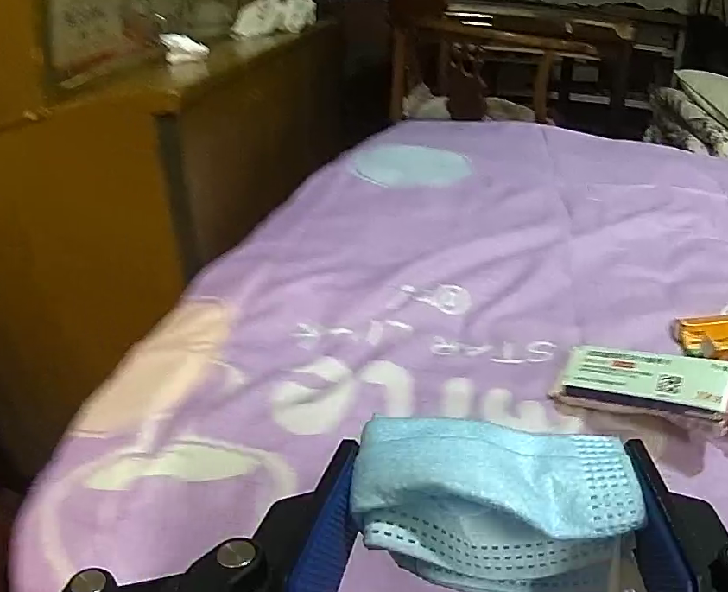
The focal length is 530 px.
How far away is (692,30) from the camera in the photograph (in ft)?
8.888

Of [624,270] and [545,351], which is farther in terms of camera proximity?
[624,270]

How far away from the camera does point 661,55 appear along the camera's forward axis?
288.8 centimetres

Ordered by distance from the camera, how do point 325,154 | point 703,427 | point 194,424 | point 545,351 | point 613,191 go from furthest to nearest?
point 325,154, point 613,191, point 545,351, point 194,424, point 703,427

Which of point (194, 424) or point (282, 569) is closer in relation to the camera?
point (282, 569)

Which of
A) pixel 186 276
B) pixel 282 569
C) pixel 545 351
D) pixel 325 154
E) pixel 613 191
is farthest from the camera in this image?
pixel 325 154

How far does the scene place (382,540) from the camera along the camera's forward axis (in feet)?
0.310

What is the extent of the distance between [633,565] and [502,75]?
3146 mm

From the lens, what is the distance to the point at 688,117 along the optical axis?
1256 millimetres

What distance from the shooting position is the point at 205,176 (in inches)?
19.67

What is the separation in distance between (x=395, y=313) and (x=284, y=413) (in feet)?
0.401

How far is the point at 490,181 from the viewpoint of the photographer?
0.617 meters

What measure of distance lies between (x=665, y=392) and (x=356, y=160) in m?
0.521

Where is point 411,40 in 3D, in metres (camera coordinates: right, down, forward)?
(0.093, -0.658, 1.259)

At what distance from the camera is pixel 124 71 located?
528 millimetres

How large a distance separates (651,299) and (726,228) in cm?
21.6

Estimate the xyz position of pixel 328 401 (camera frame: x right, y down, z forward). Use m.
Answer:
(-0.023, 0.063, 0.320)

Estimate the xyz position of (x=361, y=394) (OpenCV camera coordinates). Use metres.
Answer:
(-0.003, 0.060, 0.325)

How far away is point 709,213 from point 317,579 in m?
0.627

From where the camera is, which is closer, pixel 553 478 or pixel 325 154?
pixel 553 478

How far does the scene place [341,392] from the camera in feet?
1.074

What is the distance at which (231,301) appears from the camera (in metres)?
0.422
